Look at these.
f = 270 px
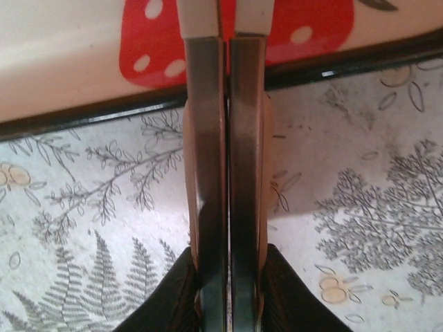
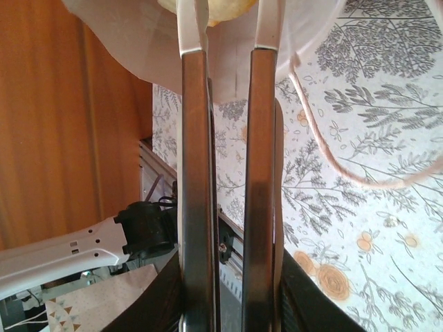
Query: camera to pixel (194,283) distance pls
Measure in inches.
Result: 2.9
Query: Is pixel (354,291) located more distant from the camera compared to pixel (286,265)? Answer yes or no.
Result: Yes.
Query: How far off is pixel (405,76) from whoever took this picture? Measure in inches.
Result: 8.1
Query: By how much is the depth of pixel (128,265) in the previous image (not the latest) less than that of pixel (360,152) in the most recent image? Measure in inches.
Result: 4.7
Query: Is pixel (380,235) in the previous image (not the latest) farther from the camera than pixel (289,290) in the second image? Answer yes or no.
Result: Yes.
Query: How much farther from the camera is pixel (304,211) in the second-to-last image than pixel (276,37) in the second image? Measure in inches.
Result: 1.0
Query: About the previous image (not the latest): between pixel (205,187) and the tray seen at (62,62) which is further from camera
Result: tray seen at (62,62)
